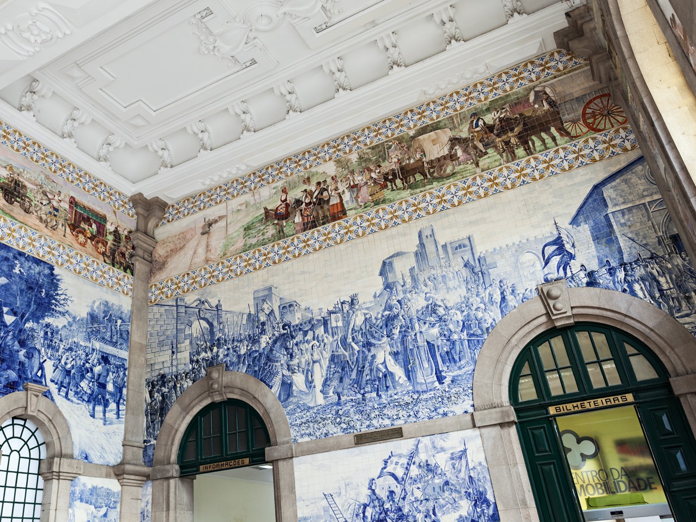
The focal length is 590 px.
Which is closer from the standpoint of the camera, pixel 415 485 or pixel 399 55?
pixel 415 485

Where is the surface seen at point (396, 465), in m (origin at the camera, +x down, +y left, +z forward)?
(2.51, -0.59, 7.31)

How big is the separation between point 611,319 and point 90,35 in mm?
7218

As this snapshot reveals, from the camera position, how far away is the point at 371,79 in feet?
29.8

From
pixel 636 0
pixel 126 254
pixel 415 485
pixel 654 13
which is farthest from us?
pixel 126 254

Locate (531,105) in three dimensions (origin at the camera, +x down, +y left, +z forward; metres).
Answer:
(-2.15, -2.53, 8.24)

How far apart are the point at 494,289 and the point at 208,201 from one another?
531cm

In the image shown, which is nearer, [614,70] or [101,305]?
[614,70]

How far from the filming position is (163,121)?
31.4ft

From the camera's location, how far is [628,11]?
19.6 ft

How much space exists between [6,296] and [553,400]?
711 centimetres

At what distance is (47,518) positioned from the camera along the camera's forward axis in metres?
7.45

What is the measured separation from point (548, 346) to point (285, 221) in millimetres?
4365

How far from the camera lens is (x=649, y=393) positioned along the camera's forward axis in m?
6.59

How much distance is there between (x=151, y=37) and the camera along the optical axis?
8.16 meters

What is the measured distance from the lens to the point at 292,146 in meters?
9.66

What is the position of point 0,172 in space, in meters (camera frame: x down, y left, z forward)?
(-1.26, 4.95, 8.28)

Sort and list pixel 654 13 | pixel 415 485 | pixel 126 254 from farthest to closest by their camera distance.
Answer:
pixel 126 254, pixel 415 485, pixel 654 13

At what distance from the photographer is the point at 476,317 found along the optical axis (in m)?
7.54

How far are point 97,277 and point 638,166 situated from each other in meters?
7.94

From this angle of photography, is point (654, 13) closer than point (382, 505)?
Yes

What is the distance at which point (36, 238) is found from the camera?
8513 mm

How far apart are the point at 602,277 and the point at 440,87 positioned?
370 centimetres
